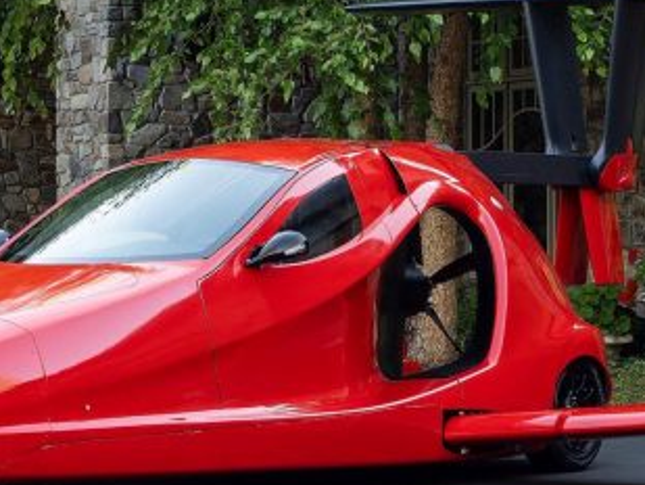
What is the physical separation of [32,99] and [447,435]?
28.5ft

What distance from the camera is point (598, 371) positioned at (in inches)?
430

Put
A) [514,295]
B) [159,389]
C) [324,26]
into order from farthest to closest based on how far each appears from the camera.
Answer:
1. [324,26]
2. [514,295]
3. [159,389]

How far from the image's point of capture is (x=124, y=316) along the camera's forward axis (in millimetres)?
8831

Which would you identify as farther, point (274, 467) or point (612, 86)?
point (612, 86)

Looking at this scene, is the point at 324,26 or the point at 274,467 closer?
the point at 274,467

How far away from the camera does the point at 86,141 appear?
65.9ft

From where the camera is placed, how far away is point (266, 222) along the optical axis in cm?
947

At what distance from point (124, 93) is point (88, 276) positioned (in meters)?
10.5

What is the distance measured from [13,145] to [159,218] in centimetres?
1476

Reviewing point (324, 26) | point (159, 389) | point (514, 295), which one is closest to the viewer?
point (159, 389)

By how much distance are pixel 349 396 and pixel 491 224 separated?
1328mm

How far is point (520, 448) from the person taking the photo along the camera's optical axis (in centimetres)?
1018

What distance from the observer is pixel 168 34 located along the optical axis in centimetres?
1522

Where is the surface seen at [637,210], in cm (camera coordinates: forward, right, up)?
(1786, 240, 25)

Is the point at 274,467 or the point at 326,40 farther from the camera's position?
the point at 326,40

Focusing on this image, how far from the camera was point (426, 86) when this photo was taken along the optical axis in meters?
17.2

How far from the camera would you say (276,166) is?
9.87 meters

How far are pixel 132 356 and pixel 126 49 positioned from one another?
7455mm

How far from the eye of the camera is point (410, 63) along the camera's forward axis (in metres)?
17.2

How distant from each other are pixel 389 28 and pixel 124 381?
6.58m

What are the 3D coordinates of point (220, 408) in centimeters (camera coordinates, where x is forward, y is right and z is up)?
(906, -39, -64)

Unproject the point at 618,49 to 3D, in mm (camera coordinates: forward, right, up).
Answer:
(11313, 1431, 932)
